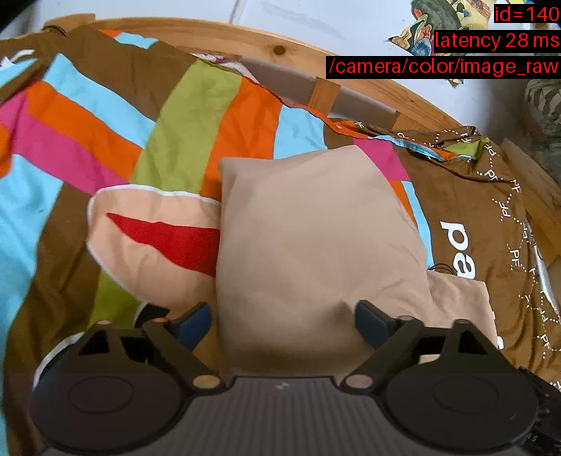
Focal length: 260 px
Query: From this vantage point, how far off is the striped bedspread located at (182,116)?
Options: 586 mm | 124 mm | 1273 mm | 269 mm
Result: 269 mm
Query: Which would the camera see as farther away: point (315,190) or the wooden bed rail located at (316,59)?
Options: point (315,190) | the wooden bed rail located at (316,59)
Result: the wooden bed rail located at (316,59)
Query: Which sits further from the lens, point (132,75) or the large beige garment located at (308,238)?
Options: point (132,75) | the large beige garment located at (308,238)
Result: point (132,75)
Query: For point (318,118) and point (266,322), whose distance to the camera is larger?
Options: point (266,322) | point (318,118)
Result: point (318,118)
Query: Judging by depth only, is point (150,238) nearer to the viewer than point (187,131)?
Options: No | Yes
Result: Yes
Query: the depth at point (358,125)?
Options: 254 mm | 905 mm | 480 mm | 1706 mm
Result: 480 mm
